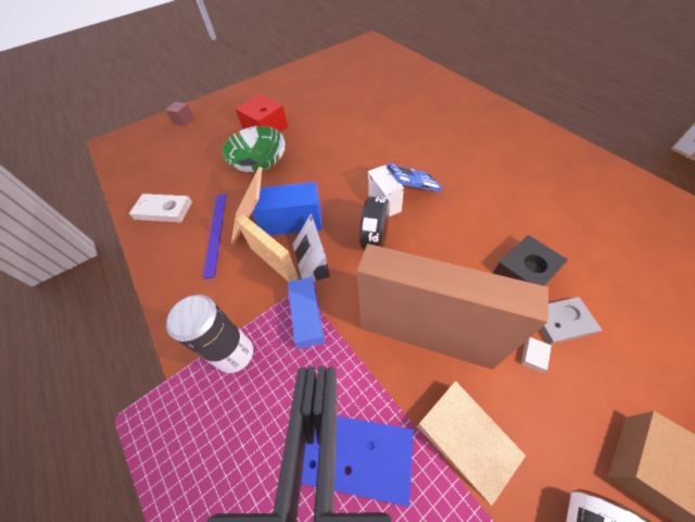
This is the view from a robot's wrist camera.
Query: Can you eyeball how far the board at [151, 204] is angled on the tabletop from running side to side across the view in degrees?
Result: about 8 deg
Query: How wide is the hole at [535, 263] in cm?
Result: about 3 cm
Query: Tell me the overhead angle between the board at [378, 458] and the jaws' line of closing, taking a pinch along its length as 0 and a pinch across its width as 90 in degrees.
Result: about 10 deg
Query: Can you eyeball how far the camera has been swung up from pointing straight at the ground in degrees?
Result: about 34 deg
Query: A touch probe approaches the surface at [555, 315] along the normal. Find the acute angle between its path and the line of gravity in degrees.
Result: about 0 deg
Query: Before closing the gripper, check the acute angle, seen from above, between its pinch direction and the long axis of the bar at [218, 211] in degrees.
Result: about 84 deg
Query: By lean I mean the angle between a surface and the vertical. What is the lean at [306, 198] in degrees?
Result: about 89 deg
